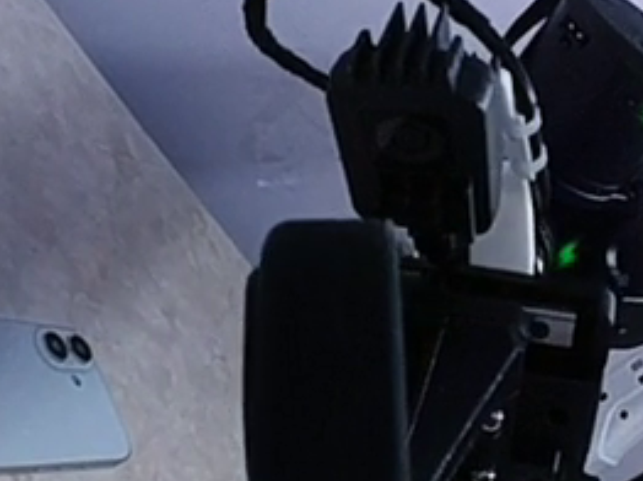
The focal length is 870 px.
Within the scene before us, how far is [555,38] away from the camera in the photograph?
27.6cm

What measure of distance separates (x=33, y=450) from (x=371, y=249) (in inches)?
11.71

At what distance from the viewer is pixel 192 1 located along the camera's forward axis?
0.70 meters

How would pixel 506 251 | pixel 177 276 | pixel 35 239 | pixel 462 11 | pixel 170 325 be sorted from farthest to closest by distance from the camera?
pixel 177 276 → pixel 170 325 → pixel 35 239 → pixel 506 251 → pixel 462 11

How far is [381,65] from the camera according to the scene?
17.5 centimetres

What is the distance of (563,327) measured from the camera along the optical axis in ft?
0.74

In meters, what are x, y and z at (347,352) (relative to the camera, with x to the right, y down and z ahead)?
(0.002, 0.009, 0.070)

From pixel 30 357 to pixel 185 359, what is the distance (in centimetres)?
14.8

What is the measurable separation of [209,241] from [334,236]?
577mm

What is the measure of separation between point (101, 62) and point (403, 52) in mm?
596

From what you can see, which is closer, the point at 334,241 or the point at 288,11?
the point at 334,241

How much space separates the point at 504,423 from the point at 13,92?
1.287 feet

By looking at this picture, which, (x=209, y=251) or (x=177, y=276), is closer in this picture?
(x=177, y=276)

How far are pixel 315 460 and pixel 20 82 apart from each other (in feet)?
1.67

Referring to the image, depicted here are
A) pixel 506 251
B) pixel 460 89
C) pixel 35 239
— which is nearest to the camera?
pixel 460 89

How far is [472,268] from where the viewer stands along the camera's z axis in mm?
229

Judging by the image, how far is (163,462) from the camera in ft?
1.39

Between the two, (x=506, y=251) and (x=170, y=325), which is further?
(x=170, y=325)

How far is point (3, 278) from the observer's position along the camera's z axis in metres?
0.39

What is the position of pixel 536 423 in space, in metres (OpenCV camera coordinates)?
(0.059, 0.051, 0.232)

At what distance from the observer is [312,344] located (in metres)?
0.07

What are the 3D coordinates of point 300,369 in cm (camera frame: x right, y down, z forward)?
(-0.2, 1.0, 6.9)

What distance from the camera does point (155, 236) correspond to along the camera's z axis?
56.9cm
